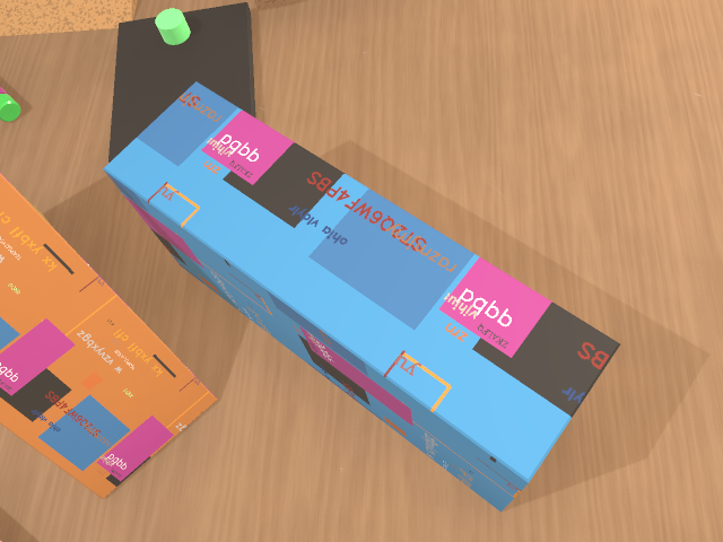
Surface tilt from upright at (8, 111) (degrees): 1
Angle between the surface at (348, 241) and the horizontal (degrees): 0
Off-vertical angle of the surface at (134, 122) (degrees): 90
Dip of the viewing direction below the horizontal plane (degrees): 64
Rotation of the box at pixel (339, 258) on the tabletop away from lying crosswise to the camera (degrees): 39
